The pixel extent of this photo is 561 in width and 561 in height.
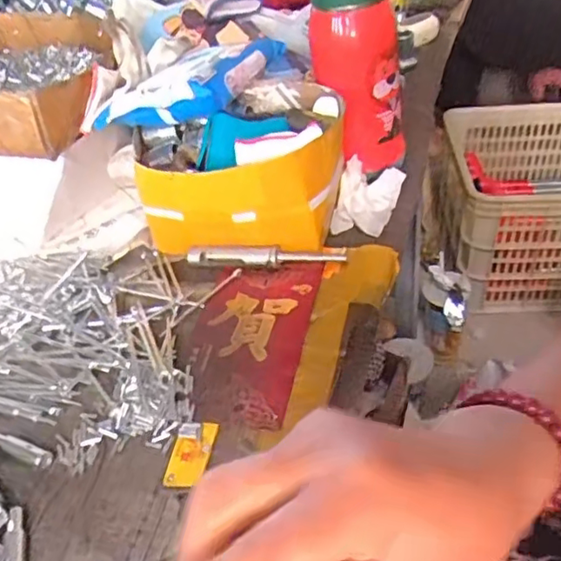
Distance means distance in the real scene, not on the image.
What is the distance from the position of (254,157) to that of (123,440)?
0.795 feet

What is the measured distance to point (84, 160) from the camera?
0.60m

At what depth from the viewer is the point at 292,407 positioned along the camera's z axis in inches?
15.79

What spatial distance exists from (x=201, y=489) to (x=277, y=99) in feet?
1.37

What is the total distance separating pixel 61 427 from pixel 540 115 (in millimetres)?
1227

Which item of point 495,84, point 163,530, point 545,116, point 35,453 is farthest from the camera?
point 495,84

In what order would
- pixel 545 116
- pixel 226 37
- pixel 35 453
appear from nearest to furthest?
1. pixel 35 453
2. pixel 226 37
3. pixel 545 116

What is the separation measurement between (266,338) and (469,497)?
0.23 metres

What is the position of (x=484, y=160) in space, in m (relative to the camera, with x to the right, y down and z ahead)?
(0.481, -0.284, 1.404)

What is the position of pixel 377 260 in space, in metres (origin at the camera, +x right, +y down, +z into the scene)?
(0.080, -0.017, 0.499)

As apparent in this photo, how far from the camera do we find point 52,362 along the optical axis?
45.6 cm

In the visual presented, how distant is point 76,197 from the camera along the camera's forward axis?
0.61 m

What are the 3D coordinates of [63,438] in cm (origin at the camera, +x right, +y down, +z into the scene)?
(-14.3, 10.5, 40.9)

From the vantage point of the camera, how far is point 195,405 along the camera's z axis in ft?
1.34

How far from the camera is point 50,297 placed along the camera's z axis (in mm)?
494

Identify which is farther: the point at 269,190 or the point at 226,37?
the point at 226,37

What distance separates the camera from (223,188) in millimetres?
466

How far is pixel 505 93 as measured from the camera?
172.7cm

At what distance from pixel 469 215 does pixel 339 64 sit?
25.00 inches

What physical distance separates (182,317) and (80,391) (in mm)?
91

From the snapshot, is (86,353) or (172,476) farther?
(86,353)

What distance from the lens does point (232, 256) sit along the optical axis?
1.678 ft

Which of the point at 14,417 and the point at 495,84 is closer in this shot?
the point at 14,417
